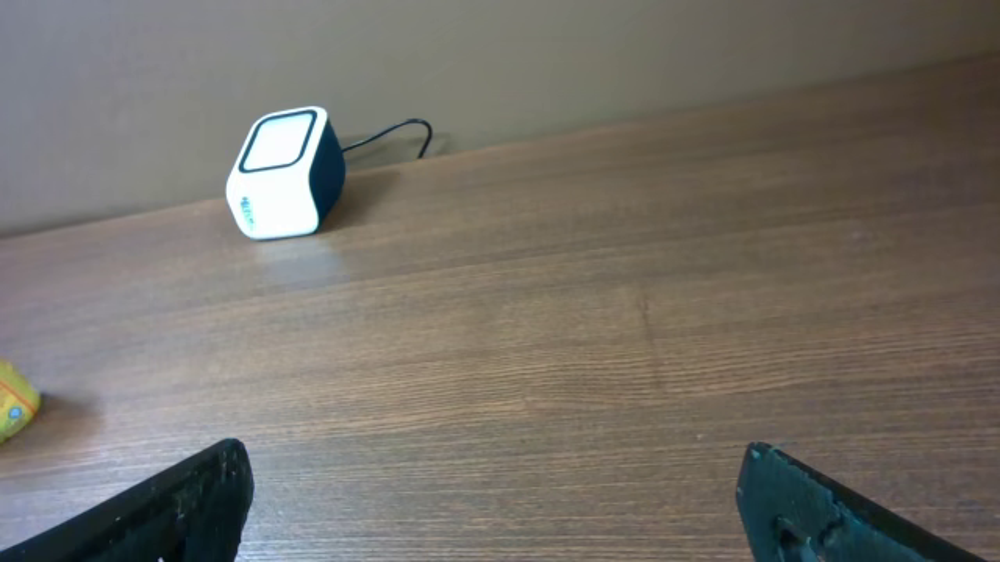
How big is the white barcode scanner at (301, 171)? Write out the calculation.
Physical size ≈ 11.3 cm
Edges: (228, 182), (343, 165)
Size in the image = √((343 − 228)² + (182 − 165)²) = 116 px
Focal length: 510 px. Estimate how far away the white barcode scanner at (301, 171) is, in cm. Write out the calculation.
Distance from the camera = focal length × physical size ÷ size in the image = 510 × 11.3 ÷ 116 = 49.7 cm
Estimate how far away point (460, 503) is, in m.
0.240
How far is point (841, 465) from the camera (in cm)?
21.9
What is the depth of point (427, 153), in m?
0.605
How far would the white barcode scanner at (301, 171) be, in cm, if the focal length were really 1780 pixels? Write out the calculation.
Distance from the camera = focal length × physical size ÷ size in the image = 1780 × 11.3 ÷ 116 = 173.4 cm
